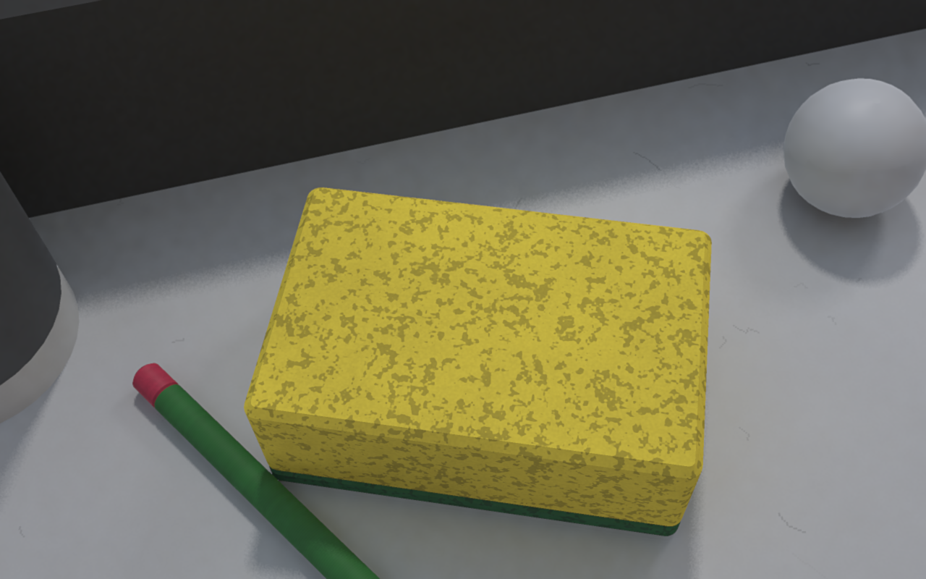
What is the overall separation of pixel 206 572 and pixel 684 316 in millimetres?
133

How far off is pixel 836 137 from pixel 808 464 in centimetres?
8.9

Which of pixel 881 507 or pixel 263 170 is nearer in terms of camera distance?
pixel 881 507

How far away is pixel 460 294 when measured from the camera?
256 mm

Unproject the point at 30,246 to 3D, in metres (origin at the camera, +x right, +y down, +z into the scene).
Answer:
(-0.111, -0.011, 0.269)

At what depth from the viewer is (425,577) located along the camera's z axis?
10.15 inches

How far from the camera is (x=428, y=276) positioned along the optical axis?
0.259m

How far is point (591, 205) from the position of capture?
319 millimetres

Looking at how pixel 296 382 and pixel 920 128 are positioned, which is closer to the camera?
pixel 296 382

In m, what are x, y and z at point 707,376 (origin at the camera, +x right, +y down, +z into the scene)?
(0.067, 0.024, 0.286)

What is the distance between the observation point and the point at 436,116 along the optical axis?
0.331 meters

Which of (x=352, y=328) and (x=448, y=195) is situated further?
(x=448, y=195)

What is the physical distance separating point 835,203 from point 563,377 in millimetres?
107

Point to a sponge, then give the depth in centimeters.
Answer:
(489, 360), 24.6 centimeters

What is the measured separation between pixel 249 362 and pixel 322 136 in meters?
0.077

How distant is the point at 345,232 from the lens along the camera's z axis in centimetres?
26.7

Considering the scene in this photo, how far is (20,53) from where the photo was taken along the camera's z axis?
10.69 inches

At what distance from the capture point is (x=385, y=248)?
26.4cm
